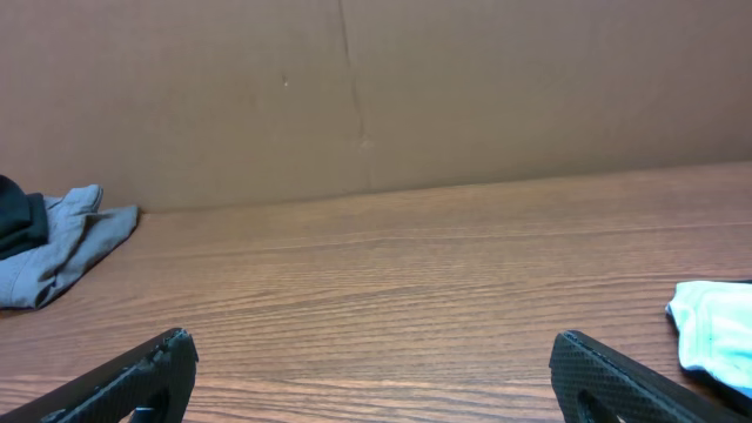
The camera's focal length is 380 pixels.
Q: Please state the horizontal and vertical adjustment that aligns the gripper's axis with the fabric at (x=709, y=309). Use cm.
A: right 24.4 centimetres / down 10.9 centimetres
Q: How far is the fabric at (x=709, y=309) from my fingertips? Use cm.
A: 30.6 centimetres
